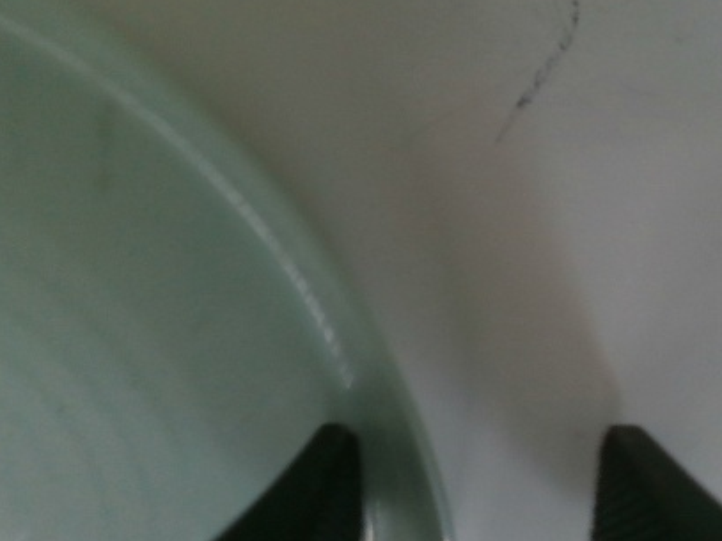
Query: Compute the norm of the vector from the spot at pixel (151, 439) to the thin dark scratch at (524, 101).
A. 0.04 metres
B. 0.07 metres
Result: B. 0.07 metres
Query: Not the pixel distance, the real one: how far is the mint green bowl at (82, 307) from the spot at pixel (217, 449)?
A. 0.20 metres
B. 0.10 metres
C. 0.05 metres
D. 0.03 metres
Result: D. 0.03 metres
Query: 0.2 metres: is the thin dark scratch at (524, 101) farther than that from the camera?
A. No
B. Yes
Result: A. No
